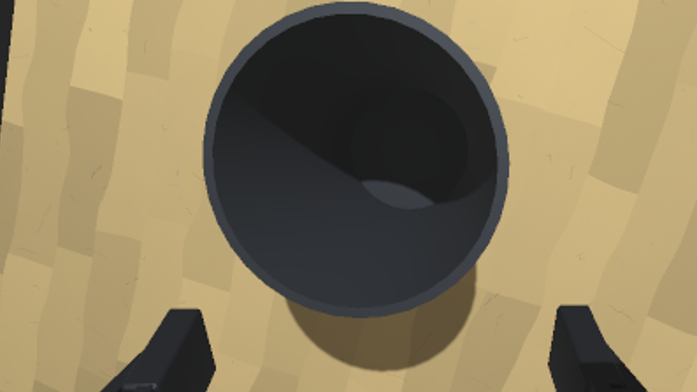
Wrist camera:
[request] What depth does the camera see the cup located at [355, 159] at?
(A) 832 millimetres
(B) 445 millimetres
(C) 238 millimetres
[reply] (C)
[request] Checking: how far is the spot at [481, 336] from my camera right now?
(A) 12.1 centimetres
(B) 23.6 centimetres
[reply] (B)
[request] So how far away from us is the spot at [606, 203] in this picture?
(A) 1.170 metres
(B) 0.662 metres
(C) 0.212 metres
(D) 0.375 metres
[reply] (C)
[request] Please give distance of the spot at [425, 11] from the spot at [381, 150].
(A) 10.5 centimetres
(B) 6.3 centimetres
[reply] (B)
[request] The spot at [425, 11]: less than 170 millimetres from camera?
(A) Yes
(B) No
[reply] (B)
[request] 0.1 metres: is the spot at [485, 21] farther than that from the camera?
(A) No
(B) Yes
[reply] (B)
